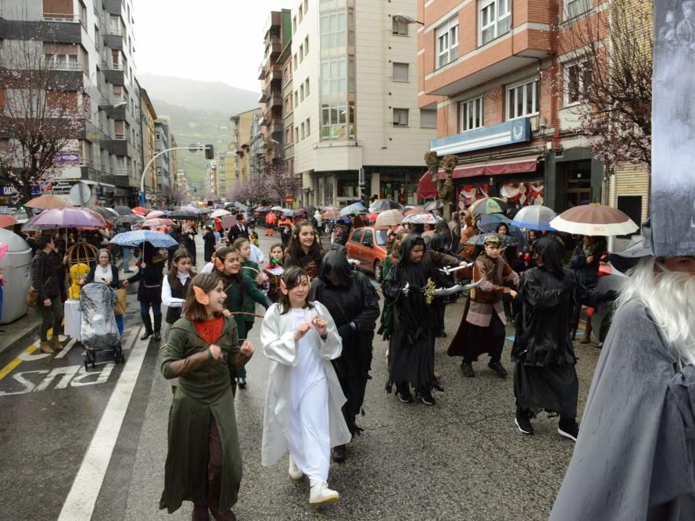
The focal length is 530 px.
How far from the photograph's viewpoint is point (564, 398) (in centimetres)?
476

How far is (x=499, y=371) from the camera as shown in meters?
6.69

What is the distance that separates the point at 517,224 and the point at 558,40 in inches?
257

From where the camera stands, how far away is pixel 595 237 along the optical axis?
8.49 meters

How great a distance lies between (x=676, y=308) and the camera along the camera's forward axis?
186cm

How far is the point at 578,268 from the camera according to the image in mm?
7910

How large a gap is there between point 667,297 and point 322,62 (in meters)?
42.6

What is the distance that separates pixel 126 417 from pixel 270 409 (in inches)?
95.4

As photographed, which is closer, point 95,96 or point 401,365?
point 401,365

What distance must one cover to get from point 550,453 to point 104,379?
18.0 ft

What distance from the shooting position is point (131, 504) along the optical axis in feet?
12.8

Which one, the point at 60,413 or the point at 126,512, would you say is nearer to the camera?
the point at 126,512

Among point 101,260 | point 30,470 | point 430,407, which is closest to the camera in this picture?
point 30,470

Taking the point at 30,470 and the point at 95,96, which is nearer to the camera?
the point at 30,470

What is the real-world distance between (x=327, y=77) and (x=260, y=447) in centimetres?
3980

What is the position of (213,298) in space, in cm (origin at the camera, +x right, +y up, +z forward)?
(-87, -25, 347)

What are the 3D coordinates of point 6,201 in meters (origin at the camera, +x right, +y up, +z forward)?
(-20.68, 3.60, 32.36)

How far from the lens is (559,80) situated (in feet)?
40.5

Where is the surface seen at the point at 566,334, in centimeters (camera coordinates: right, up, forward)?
(200, -68, 485)

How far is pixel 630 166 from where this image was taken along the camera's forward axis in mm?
15130

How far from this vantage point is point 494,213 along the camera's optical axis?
12.4 metres

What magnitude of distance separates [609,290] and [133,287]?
43.7 ft

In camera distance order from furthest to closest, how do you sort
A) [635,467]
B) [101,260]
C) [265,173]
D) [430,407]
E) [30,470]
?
[265,173], [101,260], [430,407], [30,470], [635,467]
